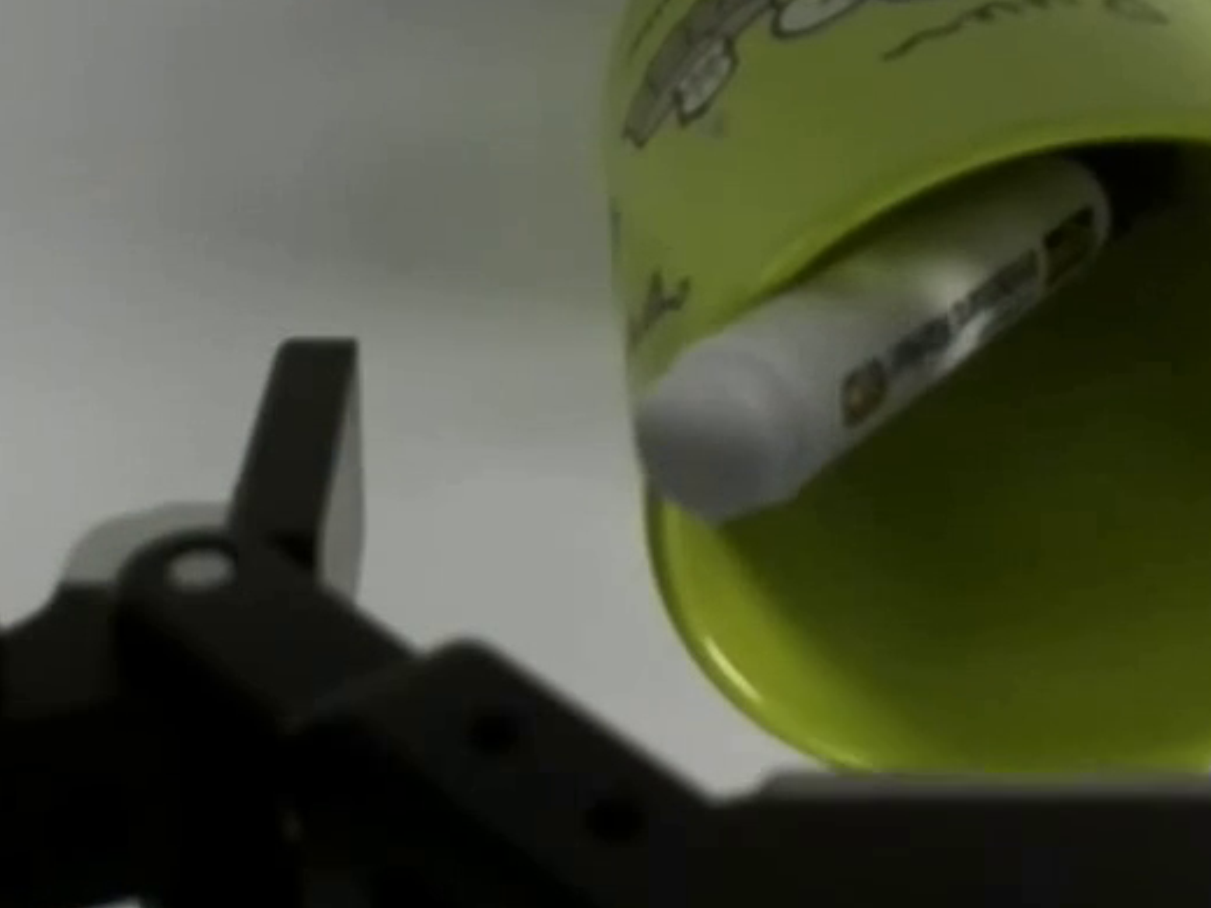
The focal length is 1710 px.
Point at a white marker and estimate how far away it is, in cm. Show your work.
Position in the image: (850, 348)
Endpoints: (826, 269), (921, 393)
Size in pixels = √((921 - 826)² + (393 - 269)²) = 156 px
Physical size ≈ 1.4 cm
Depth = focal length × physical size / size in pixels = 1710 × 1.4 / 156 = 15.3 cm
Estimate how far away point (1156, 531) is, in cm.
20.5
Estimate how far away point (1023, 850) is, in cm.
9.1
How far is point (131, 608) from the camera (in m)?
0.112
